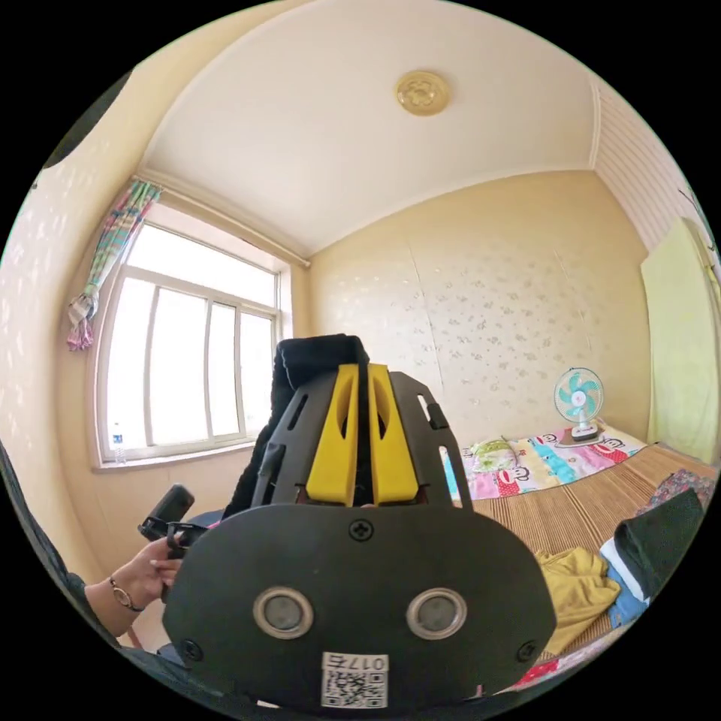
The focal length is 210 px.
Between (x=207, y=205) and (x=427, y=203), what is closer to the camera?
(x=207, y=205)

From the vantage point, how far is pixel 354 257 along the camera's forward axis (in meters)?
2.70

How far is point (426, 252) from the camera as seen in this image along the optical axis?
84.40 inches

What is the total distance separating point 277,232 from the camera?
2.45m

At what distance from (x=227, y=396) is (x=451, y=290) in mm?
2632

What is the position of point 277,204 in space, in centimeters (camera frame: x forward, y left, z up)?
(193.7, 99.8, 194.7)

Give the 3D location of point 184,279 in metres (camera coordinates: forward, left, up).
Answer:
(1.655, 1.894, 0.951)

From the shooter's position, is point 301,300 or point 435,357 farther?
point 301,300

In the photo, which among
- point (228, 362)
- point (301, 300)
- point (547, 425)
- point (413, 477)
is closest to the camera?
point (413, 477)

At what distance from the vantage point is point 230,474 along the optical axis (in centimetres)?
164.0

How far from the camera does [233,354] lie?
213.6cm

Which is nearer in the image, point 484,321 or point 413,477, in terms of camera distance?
point 413,477

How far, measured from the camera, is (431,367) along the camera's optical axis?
7.145 feet

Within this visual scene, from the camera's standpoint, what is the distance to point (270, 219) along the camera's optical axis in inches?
85.56

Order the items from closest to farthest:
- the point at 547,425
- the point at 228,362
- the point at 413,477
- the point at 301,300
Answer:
the point at 413,477, the point at 547,425, the point at 228,362, the point at 301,300

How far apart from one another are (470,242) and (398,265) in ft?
2.92

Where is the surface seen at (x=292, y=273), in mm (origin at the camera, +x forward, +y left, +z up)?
(2895, 1041, 1433)

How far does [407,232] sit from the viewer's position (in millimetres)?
2260

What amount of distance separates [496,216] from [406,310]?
4.968ft

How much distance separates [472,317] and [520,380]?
30.79 inches

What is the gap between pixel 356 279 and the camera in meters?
2.68

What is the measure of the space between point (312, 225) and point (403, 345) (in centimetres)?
206.2

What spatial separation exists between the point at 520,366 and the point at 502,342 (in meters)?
0.29
